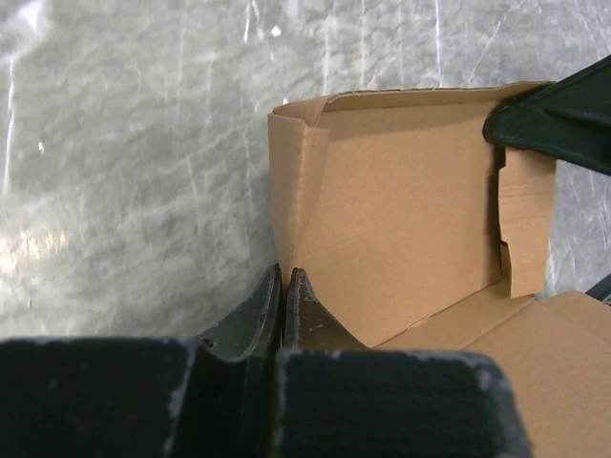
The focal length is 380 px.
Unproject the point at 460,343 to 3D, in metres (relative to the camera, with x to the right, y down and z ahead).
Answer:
(0.091, 0.065, 0.216)

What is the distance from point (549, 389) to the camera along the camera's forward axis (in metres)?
0.199

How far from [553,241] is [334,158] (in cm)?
27.1

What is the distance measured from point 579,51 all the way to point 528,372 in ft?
1.304

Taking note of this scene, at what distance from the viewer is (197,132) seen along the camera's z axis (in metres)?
0.190

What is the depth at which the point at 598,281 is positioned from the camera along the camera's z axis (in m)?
0.356

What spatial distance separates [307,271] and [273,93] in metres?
0.110

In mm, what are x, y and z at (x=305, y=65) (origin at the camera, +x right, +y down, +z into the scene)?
(1, -102, 230)

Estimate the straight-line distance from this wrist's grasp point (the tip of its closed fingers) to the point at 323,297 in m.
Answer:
0.034

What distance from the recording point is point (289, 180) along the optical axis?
12.3 cm

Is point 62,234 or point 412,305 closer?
point 62,234

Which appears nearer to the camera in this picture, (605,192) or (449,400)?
(449,400)

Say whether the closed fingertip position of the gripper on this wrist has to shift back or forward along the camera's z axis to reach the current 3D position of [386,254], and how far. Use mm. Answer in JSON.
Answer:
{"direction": "forward", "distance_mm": 46}

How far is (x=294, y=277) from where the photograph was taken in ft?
0.424

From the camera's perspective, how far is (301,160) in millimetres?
116

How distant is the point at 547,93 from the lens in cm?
21.0

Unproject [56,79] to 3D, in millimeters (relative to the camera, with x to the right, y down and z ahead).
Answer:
(-109, -67, 163)

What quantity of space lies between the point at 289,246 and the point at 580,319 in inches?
8.63

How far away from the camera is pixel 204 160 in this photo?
0.622 feet

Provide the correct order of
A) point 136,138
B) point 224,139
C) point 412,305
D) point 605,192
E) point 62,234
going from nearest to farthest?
point 62,234
point 136,138
point 224,139
point 412,305
point 605,192

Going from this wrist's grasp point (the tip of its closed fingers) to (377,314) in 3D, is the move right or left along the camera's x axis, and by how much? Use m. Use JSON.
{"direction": "right", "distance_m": 0.046}

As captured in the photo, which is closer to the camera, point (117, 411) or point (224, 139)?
point (117, 411)

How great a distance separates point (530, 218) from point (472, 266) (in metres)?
0.049

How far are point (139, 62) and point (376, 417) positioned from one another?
0.200 metres

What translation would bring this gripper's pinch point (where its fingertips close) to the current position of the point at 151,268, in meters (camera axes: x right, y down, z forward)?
(-0.064, -0.001, 0.021)

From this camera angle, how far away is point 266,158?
20.7 centimetres

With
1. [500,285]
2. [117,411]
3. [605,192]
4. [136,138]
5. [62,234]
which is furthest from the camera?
[605,192]
